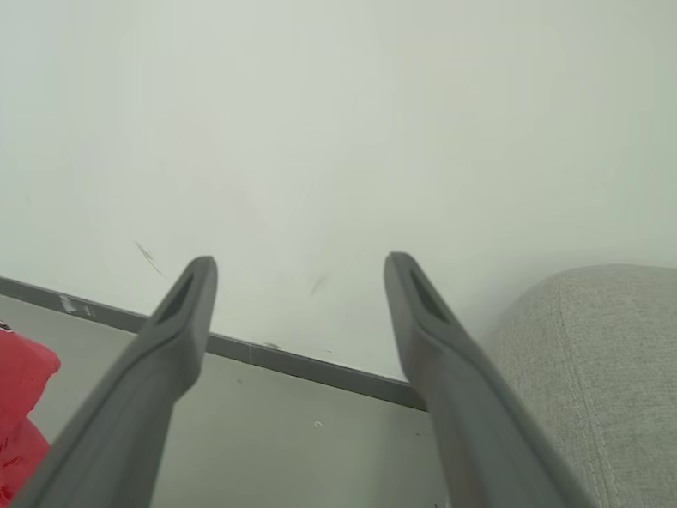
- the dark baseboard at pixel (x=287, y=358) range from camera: 61.0 cm
